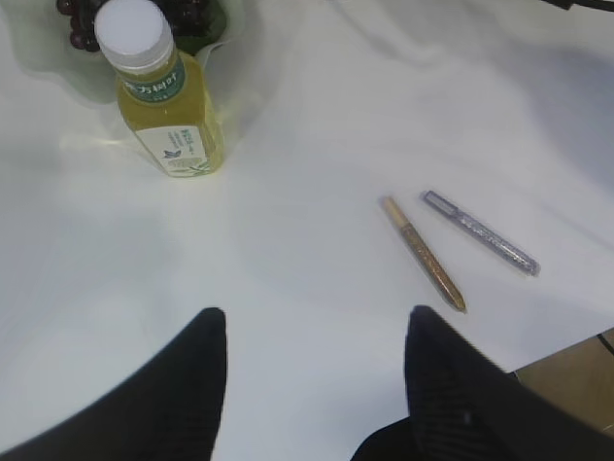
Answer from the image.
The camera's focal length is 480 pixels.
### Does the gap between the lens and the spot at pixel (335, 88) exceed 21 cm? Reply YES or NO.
YES

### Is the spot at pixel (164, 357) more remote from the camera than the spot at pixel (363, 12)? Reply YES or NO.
NO

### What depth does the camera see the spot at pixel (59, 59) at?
43.4 cm

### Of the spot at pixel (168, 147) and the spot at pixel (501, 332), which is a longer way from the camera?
the spot at pixel (501, 332)

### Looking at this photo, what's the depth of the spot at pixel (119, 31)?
26.4 cm

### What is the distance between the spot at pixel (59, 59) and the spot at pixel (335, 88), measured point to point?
26.0 cm

